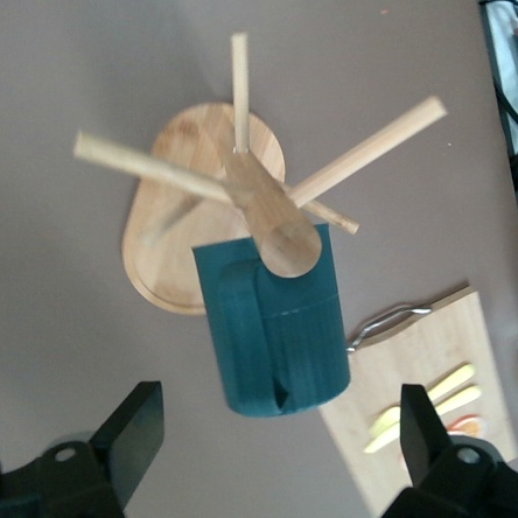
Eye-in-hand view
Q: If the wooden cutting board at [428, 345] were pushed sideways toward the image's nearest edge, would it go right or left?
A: Right.
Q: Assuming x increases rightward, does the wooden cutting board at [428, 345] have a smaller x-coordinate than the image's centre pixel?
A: No.
